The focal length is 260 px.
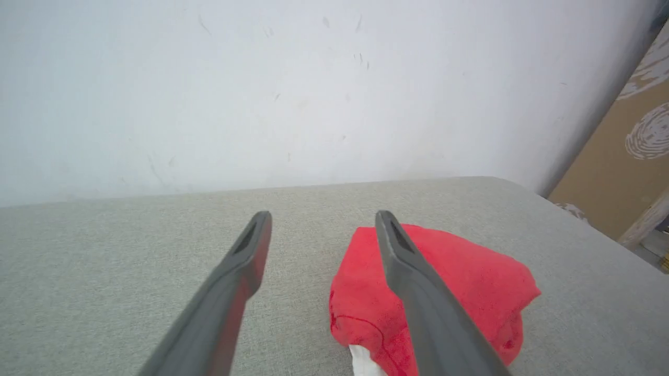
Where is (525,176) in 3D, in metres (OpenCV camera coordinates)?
(0.684, -0.023, 0.896)

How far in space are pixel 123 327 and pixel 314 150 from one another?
0.445 metres

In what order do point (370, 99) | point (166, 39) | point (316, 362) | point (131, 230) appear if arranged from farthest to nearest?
point (370, 99) > point (166, 39) > point (131, 230) > point (316, 362)

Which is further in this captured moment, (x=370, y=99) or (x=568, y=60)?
(x=568, y=60)

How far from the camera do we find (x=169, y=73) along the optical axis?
421 millimetres

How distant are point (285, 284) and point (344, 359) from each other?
88mm

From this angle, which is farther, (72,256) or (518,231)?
(518,231)

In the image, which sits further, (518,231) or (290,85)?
(290,85)

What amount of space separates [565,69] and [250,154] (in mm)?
884

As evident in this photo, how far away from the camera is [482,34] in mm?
553

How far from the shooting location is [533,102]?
0.719 m

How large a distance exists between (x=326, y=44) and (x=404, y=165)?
0.366 metres

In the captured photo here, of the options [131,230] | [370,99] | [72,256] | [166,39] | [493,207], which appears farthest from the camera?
[370,99]

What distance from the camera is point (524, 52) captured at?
24.21 inches

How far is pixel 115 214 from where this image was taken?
33.0 cm

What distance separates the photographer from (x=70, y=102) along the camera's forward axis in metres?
0.398

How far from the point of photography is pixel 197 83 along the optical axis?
441 mm

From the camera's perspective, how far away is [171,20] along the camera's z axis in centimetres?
38.2

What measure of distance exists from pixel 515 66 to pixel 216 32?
68.4cm

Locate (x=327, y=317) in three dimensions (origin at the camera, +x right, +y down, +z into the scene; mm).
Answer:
(-3, 123, 234)

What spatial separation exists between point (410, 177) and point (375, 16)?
411 millimetres

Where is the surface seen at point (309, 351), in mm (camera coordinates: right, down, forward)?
(-18, 137, 208)

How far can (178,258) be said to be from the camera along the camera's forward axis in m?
0.274
